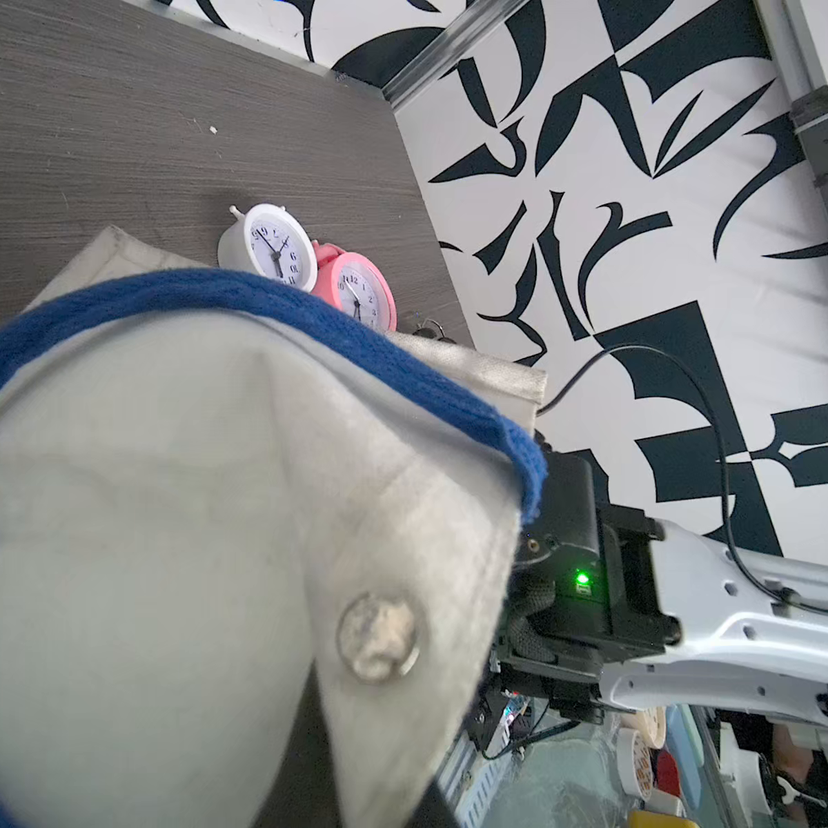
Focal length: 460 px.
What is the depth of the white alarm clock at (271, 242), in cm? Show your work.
Real span ≈ 8.6 cm
Edges: (227, 230), (314, 255)
Span in the image = √((314 - 227)² + (255 - 230)²) = 91 px
Depth = focal length × real span / span in the image = 460 × 8.6 / 91 = 43.5 cm
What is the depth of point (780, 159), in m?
0.541
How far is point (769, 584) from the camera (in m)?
0.235
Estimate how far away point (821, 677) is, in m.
0.226
